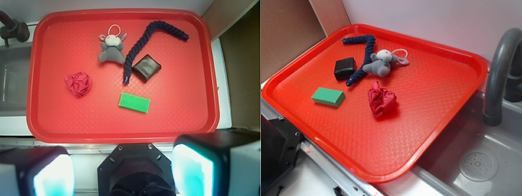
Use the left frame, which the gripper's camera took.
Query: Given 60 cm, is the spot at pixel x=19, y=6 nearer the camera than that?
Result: yes
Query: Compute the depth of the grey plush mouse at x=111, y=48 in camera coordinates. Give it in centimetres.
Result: Looks like 26.5 cm.
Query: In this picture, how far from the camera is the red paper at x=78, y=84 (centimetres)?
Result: Roughly 25.9 cm.
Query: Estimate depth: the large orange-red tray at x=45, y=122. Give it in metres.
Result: 0.275 m, roughly.
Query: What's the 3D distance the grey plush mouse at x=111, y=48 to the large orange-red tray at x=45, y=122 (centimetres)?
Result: Around 20.4 cm, point to point.
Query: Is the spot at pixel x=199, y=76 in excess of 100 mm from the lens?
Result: yes
